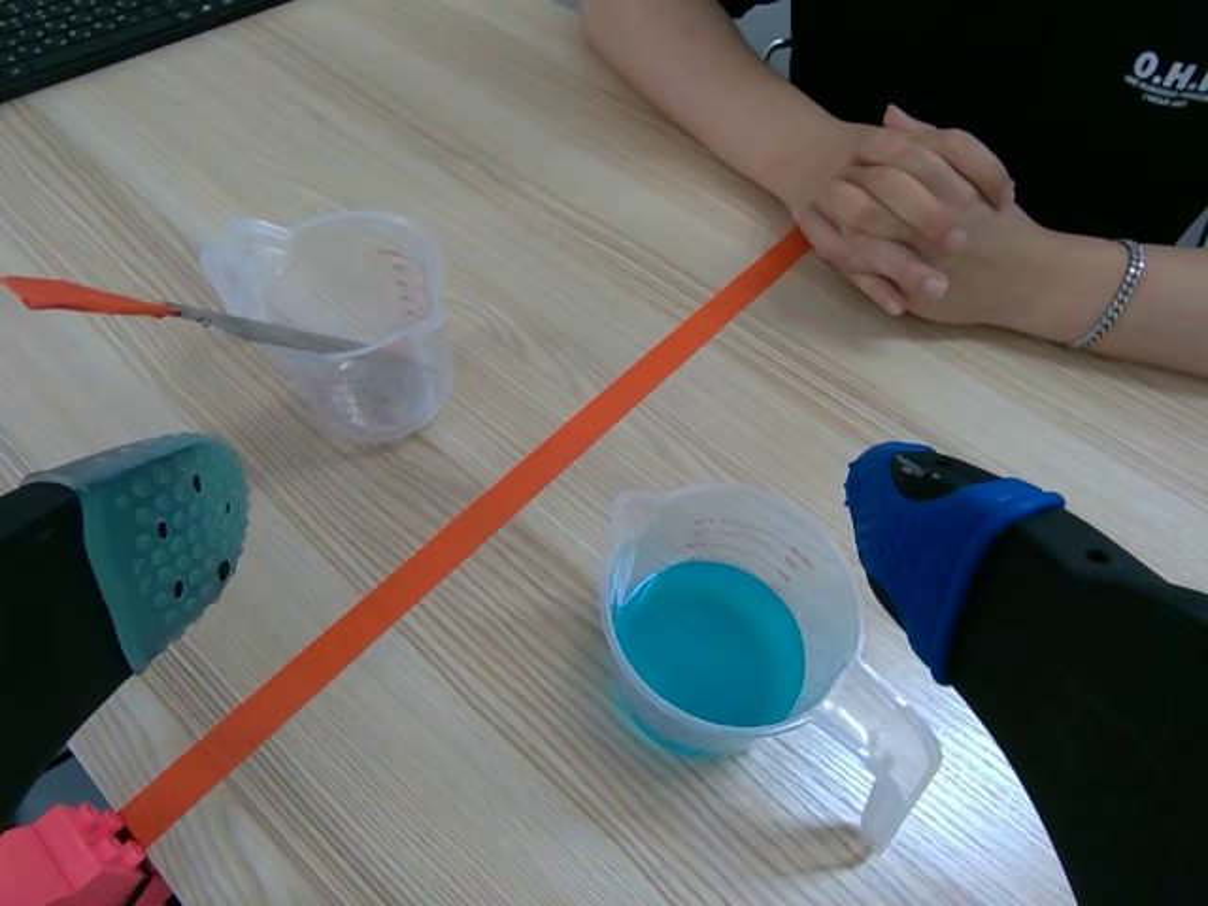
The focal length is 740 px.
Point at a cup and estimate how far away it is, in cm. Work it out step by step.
Location: (353, 274)
Opposite edges: (321, 215), (332, 430)
Size in pixels = √((332 − 321)² + (430 − 215)²) = 215 px
True size ≈ 10.5 cm
Depth = focal length × true size ÷ size in pixels = 740 × 10.5 ÷ 215 = 36.1 cm
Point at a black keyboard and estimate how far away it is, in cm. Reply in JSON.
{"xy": [51, 38], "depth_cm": 56.0}
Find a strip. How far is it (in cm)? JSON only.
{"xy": [342, 642], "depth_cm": 33.0}
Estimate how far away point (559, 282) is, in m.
0.463
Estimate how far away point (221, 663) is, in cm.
32.2
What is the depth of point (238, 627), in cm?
33.1
